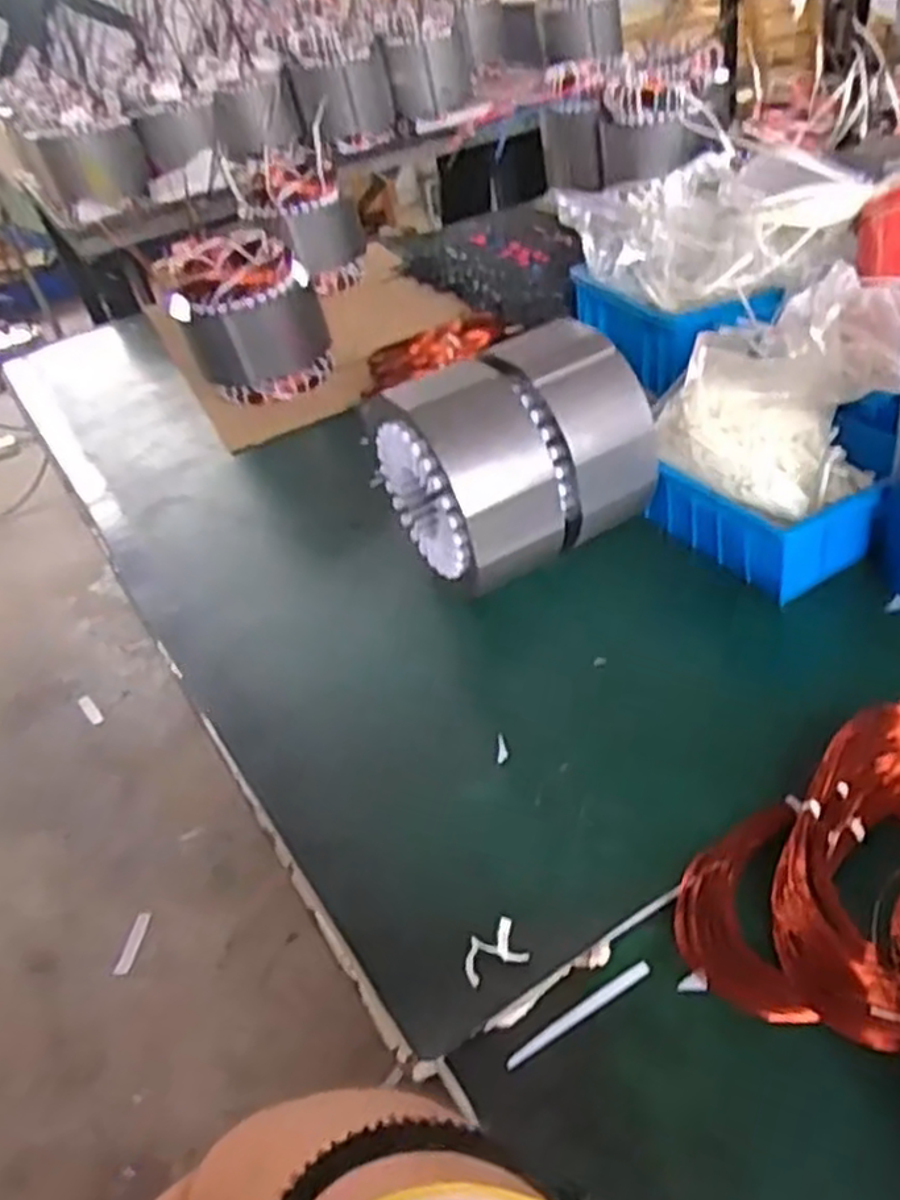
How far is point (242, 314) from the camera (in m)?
0.883
